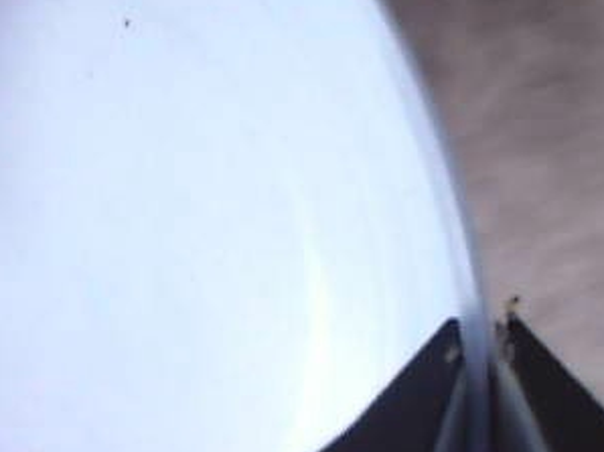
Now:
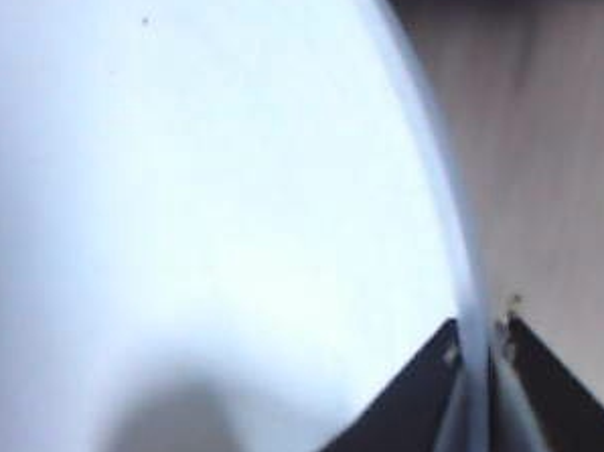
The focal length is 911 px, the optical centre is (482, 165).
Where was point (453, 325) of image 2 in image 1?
on the gripper
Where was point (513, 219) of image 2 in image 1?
out of view
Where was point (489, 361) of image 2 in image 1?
on the gripper
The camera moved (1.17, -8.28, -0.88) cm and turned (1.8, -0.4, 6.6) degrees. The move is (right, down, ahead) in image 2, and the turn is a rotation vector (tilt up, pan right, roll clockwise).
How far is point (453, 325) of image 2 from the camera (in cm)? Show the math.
Same point in image 1: it moves with the camera, so can't triangulate
Estimated depth ≈ 12.4 cm
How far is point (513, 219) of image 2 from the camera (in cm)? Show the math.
Same point in image 1: out of view, so can't triangulate
Estimated depth ≈ 23.4 cm
